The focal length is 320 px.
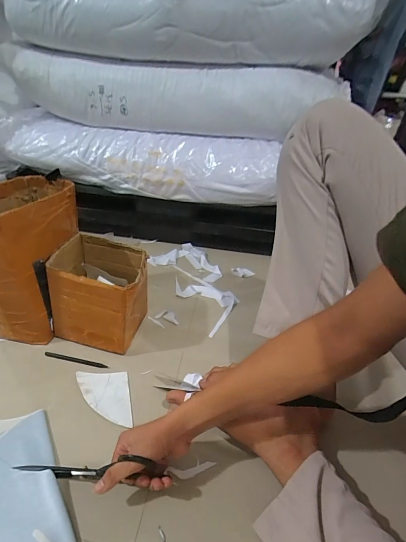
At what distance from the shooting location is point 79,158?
993 millimetres

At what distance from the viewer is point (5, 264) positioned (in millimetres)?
536

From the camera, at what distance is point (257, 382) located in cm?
39.2

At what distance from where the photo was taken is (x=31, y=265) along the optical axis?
0.571m

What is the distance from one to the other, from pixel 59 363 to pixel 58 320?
0.091 m

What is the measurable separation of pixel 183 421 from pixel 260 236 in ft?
2.365

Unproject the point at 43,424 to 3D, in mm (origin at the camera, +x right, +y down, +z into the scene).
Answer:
(-262, 253, 470)

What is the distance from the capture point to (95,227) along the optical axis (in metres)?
1.071

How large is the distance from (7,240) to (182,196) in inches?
22.26

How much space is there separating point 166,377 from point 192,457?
0.164 m

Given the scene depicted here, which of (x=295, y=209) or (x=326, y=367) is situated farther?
(x=295, y=209)

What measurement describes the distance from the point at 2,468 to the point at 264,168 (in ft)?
2.934

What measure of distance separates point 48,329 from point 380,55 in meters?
2.213

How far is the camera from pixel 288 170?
0.537m

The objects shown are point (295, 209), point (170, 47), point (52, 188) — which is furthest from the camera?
point (170, 47)

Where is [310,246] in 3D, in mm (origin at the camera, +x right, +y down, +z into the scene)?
(162, -30, 523)

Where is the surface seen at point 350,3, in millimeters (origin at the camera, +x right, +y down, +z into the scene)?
(331, -599, 878)

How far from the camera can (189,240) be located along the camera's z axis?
3.454 ft

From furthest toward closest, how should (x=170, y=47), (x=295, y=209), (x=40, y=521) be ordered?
(x=170, y=47)
(x=295, y=209)
(x=40, y=521)

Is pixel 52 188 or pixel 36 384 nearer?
pixel 36 384

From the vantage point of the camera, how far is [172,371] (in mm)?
617

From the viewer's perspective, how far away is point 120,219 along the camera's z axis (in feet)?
3.448

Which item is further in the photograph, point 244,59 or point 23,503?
point 244,59
